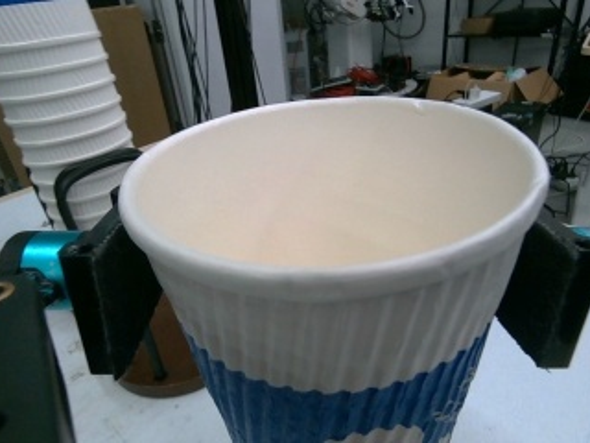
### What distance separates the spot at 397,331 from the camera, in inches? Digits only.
2

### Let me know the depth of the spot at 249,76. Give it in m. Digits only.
1.45

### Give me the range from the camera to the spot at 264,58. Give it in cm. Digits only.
228

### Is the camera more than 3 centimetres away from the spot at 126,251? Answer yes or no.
Yes.

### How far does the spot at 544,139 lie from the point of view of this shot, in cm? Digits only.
218

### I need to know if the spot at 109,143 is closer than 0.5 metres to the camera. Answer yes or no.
Yes.

